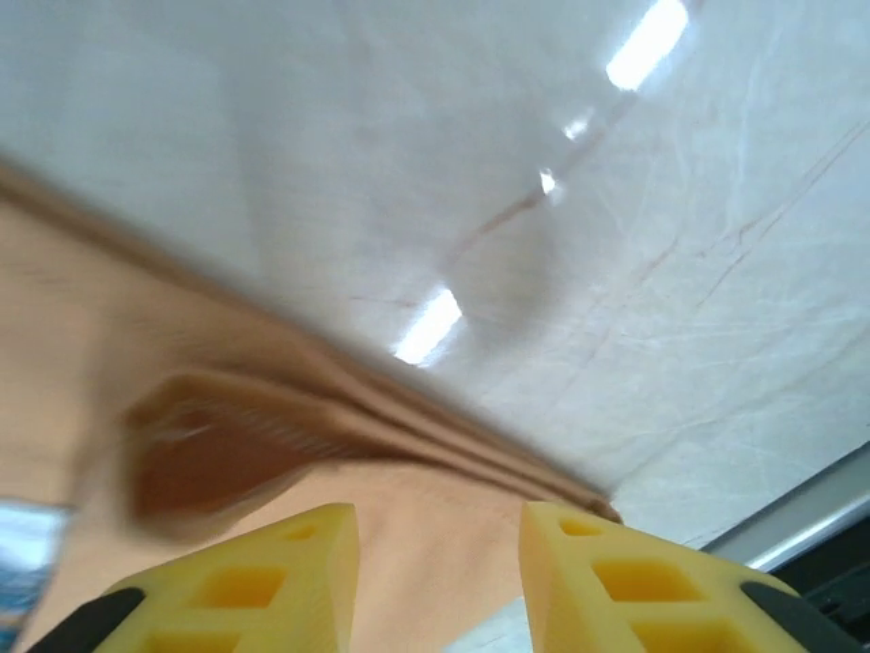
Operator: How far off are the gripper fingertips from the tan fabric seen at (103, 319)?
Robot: Around 2.8 inches.
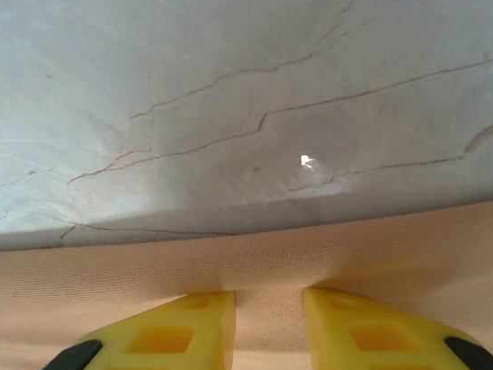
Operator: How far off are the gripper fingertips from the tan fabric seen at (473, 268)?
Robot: Around 1.9 inches.
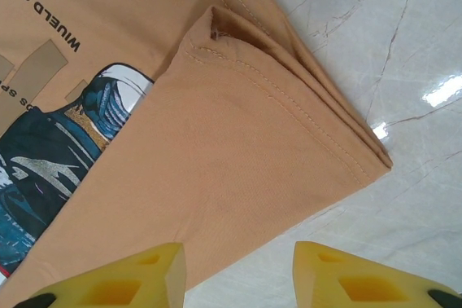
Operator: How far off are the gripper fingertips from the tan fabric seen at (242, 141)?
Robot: Around 3.8 inches.
